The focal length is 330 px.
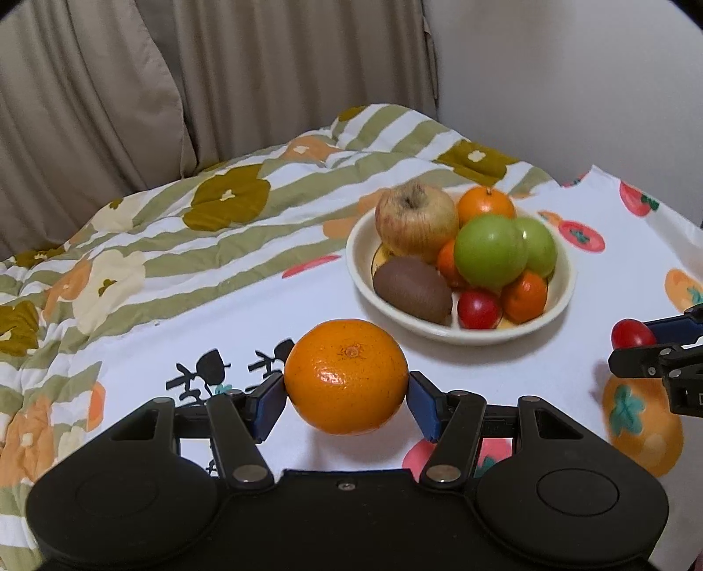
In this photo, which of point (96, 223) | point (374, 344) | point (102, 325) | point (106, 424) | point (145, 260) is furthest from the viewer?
point (96, 223)

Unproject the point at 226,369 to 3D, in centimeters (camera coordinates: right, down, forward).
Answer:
(-9.7, 5.2, 24.8)

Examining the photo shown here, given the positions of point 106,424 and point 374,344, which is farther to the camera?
point 106,424

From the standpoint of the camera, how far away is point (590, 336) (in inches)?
8.49

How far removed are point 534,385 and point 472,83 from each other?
124.1 cm

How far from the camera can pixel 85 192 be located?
0.912 metres

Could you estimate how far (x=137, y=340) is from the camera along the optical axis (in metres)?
0.291

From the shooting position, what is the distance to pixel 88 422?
0.703ft

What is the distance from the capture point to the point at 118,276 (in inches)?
26.84

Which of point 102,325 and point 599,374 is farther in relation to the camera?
point 102,325

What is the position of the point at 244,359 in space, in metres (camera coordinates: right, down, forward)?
(-0.082, 0.044, 0.254)

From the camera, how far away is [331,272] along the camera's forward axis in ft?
1.026

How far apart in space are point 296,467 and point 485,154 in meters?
0.890

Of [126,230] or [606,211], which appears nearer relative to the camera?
[606,211]

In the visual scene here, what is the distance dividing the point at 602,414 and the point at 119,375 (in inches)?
16.12

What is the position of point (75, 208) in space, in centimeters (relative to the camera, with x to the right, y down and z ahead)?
(-110.0, -39.2, 94.7)

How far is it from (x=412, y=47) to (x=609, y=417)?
143.3cm

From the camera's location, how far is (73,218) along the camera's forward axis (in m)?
0.975

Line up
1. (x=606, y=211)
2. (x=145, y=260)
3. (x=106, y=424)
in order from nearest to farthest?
(x=106, y=424) < (x=606, y=211) < (x=145, y=260)

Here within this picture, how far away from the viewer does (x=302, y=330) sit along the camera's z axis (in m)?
0.266

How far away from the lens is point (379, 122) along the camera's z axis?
3.137 feet

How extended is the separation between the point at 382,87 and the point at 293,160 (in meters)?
0.717

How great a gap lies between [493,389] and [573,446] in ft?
0.501
